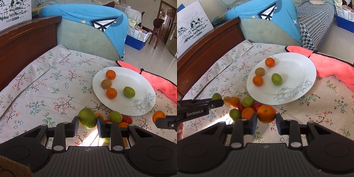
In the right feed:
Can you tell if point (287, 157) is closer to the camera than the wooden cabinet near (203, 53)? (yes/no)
Yes
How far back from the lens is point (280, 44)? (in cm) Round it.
About 43 cm
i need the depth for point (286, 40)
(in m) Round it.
About 0.39 m
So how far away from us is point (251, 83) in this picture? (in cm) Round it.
About 30 cm
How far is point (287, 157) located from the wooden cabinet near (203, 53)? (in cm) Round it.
About 48 cm
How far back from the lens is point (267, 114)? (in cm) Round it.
About 14 cm
